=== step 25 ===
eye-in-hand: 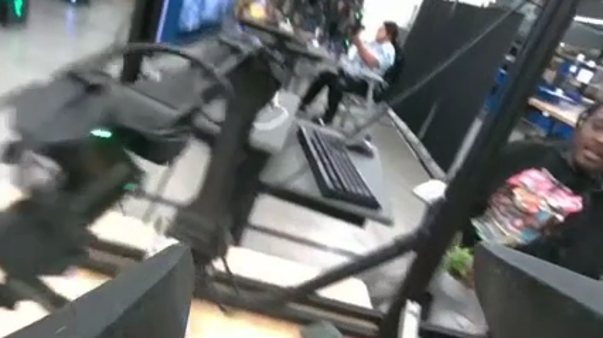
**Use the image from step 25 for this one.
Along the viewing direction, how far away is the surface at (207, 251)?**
750 mm

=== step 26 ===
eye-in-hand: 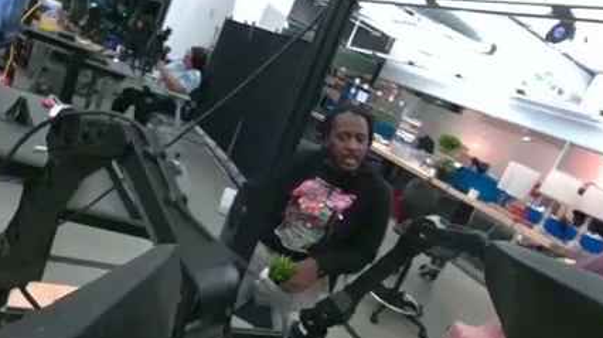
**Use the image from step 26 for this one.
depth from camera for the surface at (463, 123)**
5304 mm

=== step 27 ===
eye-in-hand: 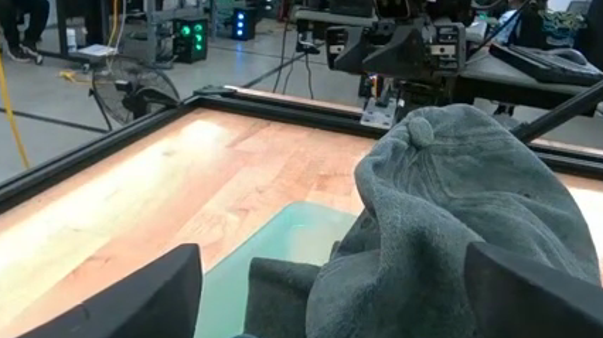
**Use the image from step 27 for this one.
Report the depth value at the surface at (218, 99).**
804 mm

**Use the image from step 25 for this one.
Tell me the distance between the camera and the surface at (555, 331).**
80 mm

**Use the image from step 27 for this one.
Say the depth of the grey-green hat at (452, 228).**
169 mm

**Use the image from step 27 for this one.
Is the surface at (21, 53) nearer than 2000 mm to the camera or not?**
no

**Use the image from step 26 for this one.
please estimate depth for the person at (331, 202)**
1691 mm

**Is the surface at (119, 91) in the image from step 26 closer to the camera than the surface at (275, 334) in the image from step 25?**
no

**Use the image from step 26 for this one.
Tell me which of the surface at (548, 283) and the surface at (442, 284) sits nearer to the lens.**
the surface at (548, 283)

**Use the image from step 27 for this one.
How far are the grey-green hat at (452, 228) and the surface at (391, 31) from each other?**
439 mm

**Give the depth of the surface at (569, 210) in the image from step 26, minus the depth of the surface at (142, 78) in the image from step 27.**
731 mm

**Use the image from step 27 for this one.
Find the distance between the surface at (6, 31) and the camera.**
4430 mm

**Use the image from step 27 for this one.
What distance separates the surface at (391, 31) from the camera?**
562 mm

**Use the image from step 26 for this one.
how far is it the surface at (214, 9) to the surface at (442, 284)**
3807 mm

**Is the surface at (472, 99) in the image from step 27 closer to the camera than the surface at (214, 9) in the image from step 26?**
yes

